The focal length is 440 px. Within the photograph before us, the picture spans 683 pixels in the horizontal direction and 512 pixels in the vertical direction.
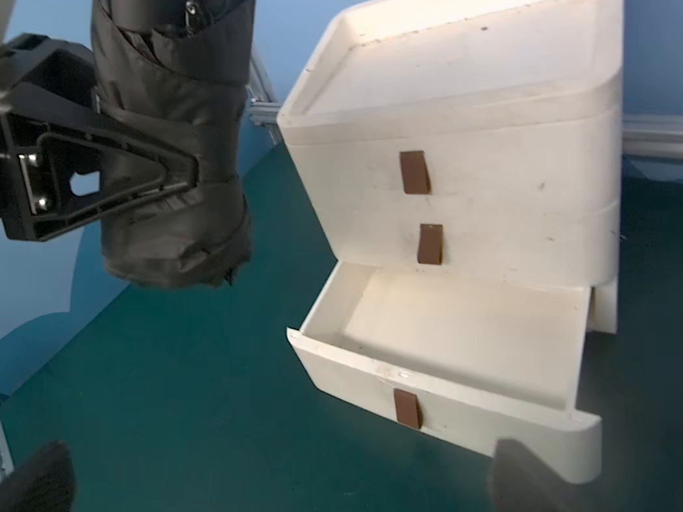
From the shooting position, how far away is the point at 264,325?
2.013 ft

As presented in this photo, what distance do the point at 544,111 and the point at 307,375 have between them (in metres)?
0.359

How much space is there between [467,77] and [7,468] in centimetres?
73.6

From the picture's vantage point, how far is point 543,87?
0.315 meters

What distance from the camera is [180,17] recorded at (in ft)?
0.541

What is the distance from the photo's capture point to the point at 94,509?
485mm

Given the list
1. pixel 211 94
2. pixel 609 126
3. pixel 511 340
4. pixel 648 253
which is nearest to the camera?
pixel 211 94

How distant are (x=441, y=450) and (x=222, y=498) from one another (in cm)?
22.6

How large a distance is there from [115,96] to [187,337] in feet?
1.711

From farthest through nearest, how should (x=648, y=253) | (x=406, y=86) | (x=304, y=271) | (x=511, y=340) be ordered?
(x=304, y=271)
(x=648, y=253)
(x=511, y=340)
(x=406, y=86)

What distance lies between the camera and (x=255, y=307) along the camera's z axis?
64.3 cm

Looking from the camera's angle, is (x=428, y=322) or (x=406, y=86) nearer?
(x=406, y=86)

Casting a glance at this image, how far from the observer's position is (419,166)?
1.243 feet

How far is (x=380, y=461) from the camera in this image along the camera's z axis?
1.444 ft

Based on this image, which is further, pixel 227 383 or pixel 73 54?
pixel 227 383

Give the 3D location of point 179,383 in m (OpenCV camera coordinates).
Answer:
(-0.225, 0.163, 0.582)

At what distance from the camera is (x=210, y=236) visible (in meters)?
0.206

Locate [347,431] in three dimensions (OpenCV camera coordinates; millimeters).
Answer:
(2, 168, 470)

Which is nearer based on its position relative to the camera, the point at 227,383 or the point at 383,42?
the point at 383,42

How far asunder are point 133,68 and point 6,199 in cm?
7.9

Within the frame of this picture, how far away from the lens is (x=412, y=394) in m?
0.402

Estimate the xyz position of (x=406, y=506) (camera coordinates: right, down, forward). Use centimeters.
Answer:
(5.2, 20.2, 40.7)

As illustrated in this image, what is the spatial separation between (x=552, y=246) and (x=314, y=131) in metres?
0.217
